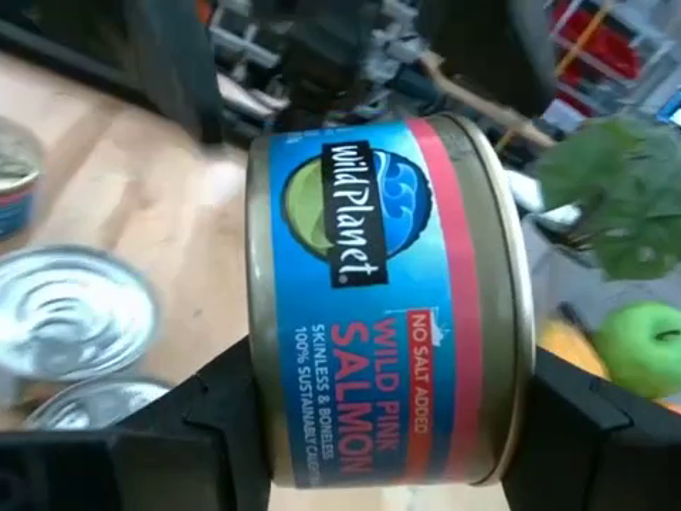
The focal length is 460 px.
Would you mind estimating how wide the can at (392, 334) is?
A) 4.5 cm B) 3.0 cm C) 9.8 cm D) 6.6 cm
A)
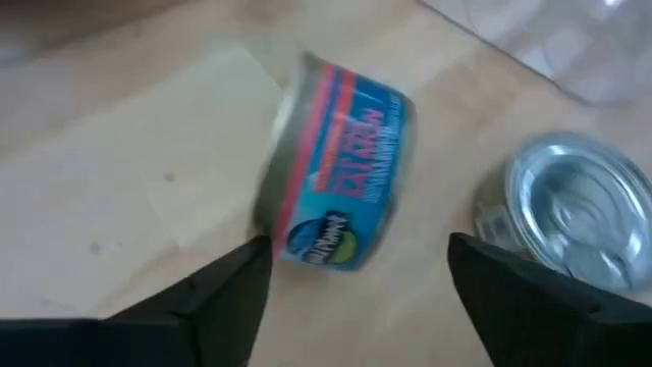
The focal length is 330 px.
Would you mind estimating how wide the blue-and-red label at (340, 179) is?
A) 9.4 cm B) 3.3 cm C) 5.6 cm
B)
